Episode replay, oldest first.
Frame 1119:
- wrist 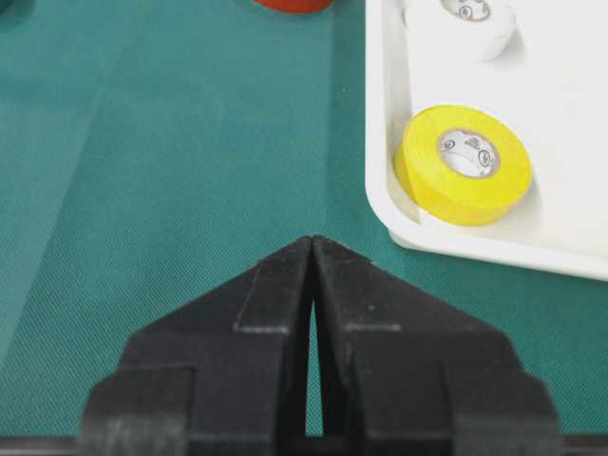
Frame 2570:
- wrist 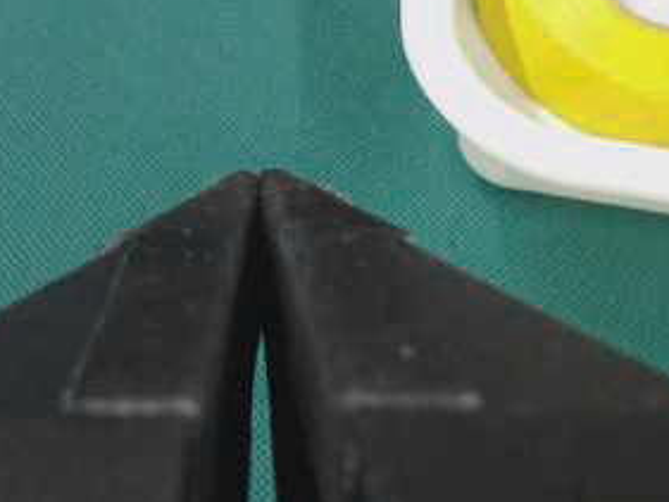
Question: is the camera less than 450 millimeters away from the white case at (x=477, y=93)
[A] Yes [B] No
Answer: [A]

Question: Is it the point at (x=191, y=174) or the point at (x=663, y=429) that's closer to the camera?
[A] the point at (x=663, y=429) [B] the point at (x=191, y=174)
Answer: [A]

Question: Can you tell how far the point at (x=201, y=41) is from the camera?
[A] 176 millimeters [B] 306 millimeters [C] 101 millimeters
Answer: [B]

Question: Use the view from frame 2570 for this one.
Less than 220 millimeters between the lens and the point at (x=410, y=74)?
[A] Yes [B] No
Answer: [B]

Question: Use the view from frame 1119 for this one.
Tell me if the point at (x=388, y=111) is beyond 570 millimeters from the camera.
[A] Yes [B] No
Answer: [B]

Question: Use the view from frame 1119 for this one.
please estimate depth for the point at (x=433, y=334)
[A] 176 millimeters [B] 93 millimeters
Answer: [B]

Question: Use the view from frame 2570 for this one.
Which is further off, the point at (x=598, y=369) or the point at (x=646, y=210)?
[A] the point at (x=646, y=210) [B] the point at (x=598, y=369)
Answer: [A]

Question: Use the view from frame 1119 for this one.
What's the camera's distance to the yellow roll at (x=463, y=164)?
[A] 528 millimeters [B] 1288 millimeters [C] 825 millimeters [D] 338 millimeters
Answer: [D]

